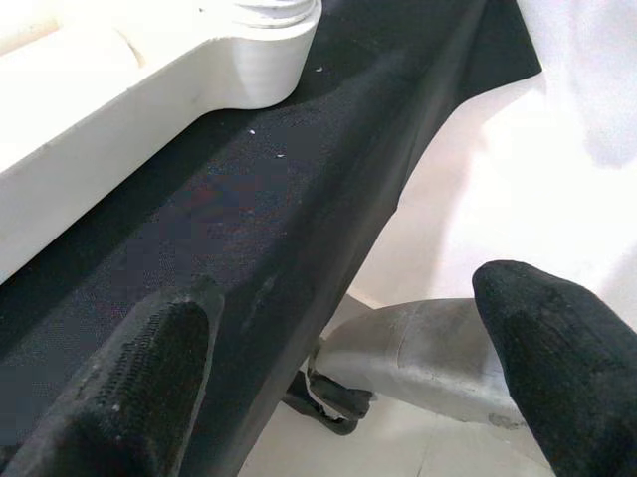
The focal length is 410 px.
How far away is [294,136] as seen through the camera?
0.578ft

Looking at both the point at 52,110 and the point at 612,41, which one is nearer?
the point at 52,110

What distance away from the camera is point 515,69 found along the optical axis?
0.342 meters

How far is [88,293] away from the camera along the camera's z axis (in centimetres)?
12.8

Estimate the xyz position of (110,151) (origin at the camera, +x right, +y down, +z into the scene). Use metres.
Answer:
(-0.068, -0.028, 0.129)

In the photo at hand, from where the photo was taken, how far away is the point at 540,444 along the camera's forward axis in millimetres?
73

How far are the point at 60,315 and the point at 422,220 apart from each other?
1.804 feet

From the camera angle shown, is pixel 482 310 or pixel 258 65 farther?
pixel 258 65

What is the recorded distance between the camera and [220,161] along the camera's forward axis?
0.162 m

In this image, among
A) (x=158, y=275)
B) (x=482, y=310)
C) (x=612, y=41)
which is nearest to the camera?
(x=482, y=310)

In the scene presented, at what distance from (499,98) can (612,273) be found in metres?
0.294

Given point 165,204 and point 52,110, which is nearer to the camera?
point 52,110

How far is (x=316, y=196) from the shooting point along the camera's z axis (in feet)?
0.547

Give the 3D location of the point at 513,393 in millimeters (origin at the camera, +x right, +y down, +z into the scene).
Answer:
(38, 31, 82)

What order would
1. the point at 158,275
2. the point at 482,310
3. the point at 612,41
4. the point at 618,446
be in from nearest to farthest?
the point at 618,446, the point at 482,310, the point at 158,275, the point at 612,41

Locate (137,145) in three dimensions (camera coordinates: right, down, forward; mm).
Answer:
(-65, -33, 140)

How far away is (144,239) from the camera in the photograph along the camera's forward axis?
0.140 meters

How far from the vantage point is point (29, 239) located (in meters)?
0.119

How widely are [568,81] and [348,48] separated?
287 millimetres

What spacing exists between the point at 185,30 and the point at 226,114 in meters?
0.042

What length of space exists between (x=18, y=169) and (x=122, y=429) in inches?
3.09

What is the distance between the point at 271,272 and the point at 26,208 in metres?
0.076

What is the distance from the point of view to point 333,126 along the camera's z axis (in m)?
0.184
